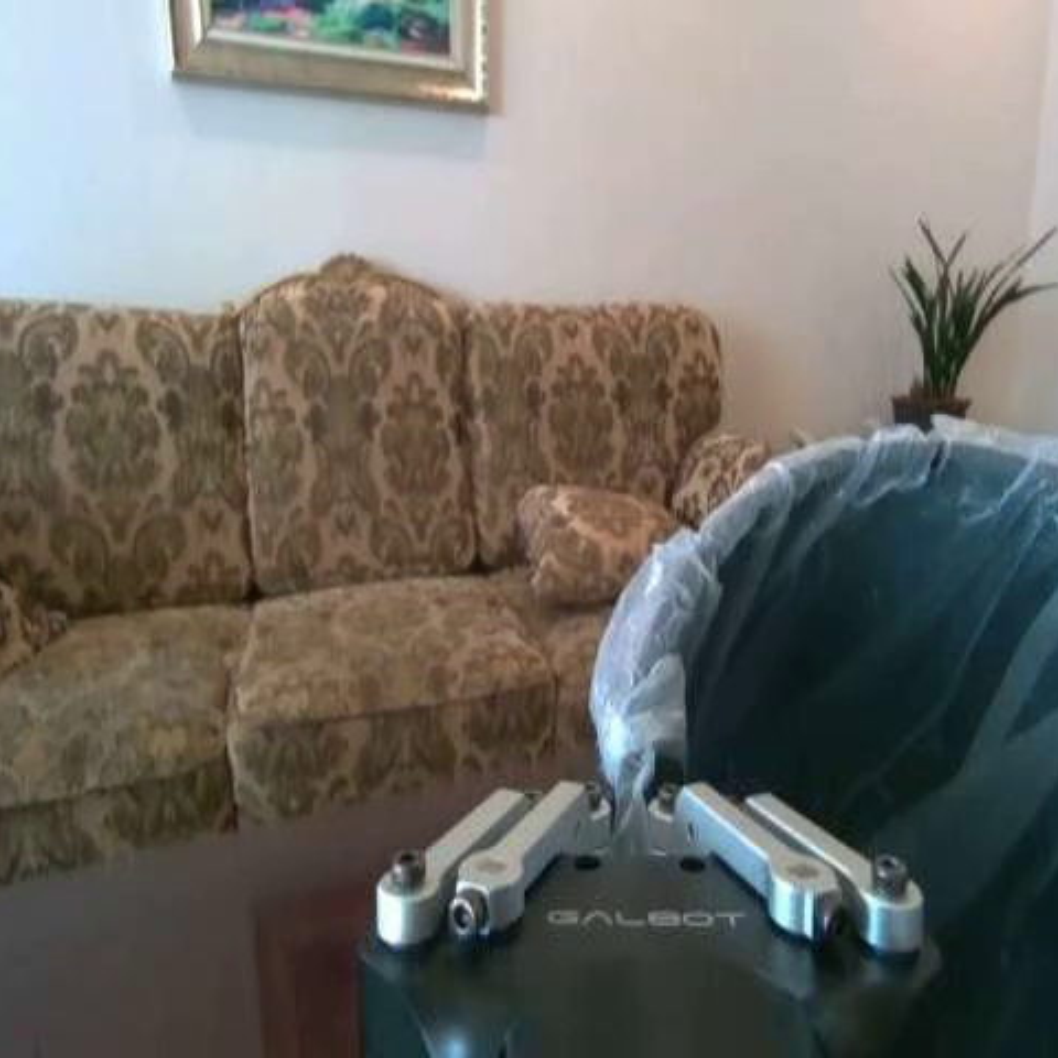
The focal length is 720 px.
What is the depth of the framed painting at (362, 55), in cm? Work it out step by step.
Real span ≈ 78.4 cm
Edge pixels: (175, 55), (486, 55)
Apparent span = 486 - 175 = 311 px
Distance = focal length * real span / apparent span = 720 * 78.4 / 311 = 181.5 cm
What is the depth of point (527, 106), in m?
2.094
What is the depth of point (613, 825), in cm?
19.1
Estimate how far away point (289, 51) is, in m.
1.856
